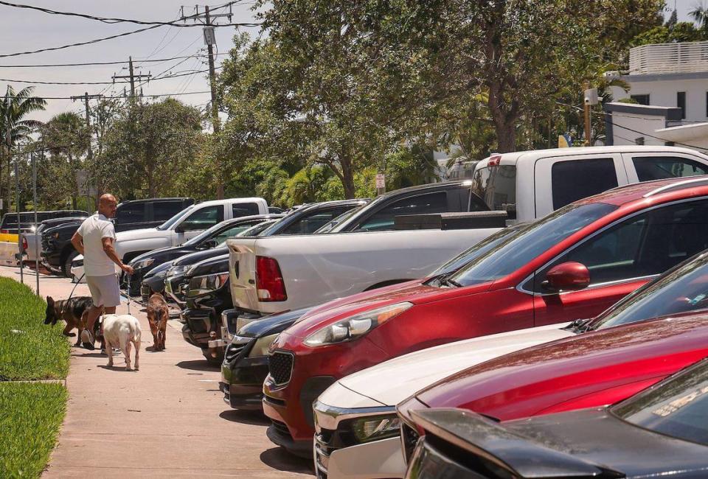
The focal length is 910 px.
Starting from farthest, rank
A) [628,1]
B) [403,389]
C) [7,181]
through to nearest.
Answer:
[7,181]
[628,1]
[403,389]

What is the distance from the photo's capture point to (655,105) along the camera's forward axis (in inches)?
1816

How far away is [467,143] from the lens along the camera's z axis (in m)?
45.9

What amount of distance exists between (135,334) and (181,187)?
43789 millimetres

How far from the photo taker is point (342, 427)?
4562mm

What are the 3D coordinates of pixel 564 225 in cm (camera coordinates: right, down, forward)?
(140, -9, 607)

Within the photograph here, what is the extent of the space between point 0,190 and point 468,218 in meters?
67.2

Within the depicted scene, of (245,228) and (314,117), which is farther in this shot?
(314,117)

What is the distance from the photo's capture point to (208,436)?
7238 mm

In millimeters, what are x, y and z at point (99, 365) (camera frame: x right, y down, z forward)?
(-2996, 1487, 10758)

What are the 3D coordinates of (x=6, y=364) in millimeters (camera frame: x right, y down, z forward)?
(-3640, 1309, 9578)

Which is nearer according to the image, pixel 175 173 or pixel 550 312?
pixel 550 312

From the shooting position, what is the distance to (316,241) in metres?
7.96

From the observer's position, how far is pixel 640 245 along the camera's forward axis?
19.9 ft

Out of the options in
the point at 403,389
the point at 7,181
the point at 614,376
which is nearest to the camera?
the point at 614,376

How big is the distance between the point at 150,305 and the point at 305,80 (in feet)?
40.2

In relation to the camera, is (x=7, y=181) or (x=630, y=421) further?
(x=7, y=181)

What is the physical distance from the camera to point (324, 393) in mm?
4922

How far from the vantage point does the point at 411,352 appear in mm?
5473

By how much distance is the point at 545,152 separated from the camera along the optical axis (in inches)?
343

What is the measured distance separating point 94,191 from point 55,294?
27.2m

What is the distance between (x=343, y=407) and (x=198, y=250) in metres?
13.1

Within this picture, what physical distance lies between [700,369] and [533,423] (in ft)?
1.95
